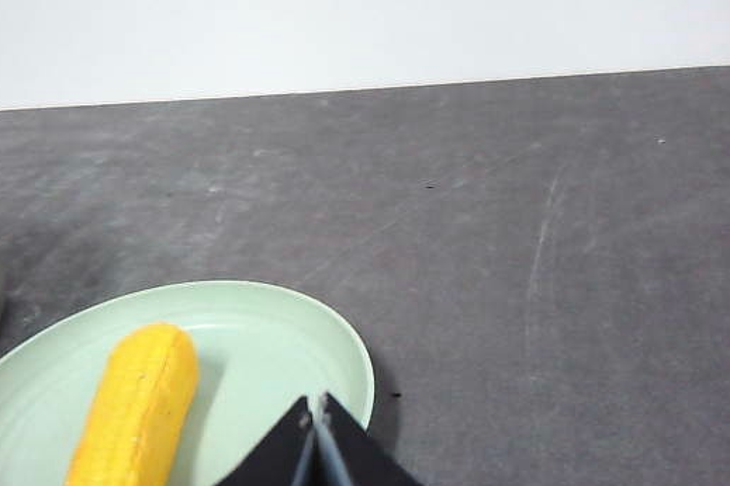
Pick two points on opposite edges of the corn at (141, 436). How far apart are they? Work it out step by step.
Actual size ≈ 3.9 cm
Opposite edges: (86, 420), (175, 446)
Size in the image = √((175 - 86)² + (446 - 420)²) = 93 px
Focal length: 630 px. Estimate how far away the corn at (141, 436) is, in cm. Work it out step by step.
Distance = focal length · actual size / size in the image = 630 · 3.9 / 93 = 26.4 cm
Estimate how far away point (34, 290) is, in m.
0.443
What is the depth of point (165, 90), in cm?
82.0
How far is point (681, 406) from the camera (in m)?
0.284
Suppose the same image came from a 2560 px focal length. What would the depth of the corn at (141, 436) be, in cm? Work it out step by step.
Distance = focal length · actual size / size in the image = 2560 · 3.9 / 93 = 107.4 cm
